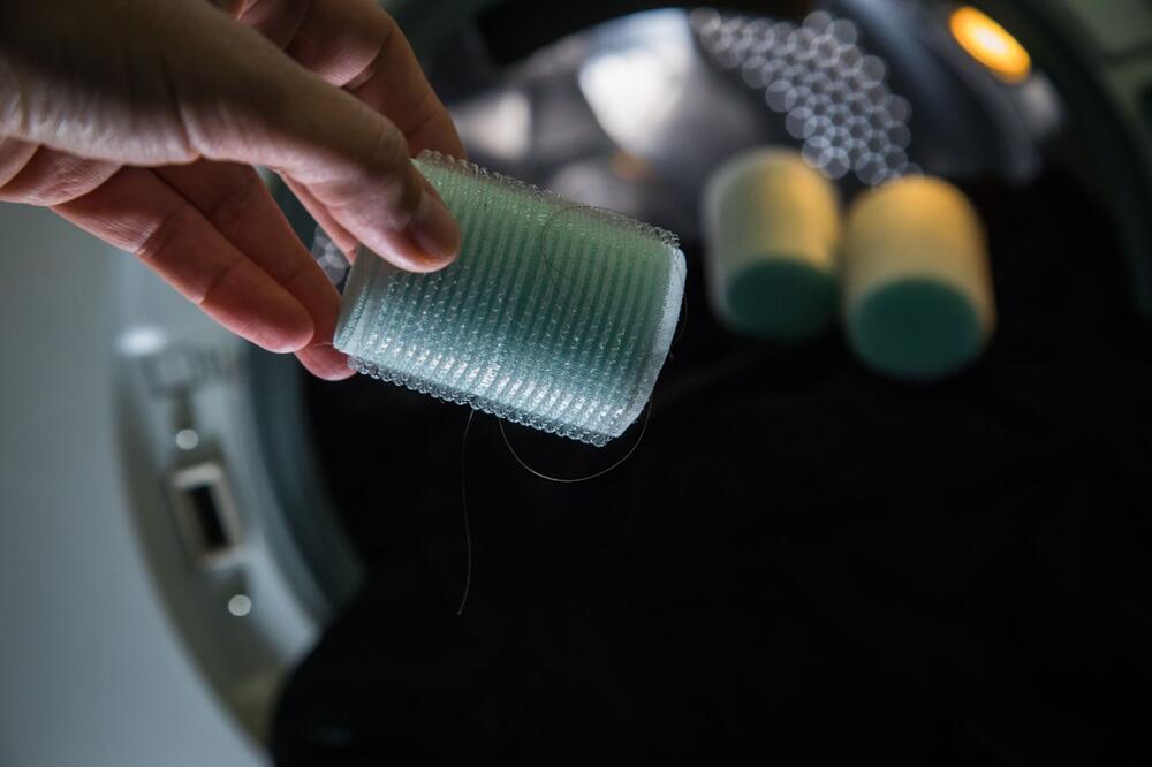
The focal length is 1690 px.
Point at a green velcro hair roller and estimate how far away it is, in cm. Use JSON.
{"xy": [522, 308], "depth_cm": 31.6}
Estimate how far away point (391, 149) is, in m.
0.292
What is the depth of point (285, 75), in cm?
28.4
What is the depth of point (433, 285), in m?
0.315
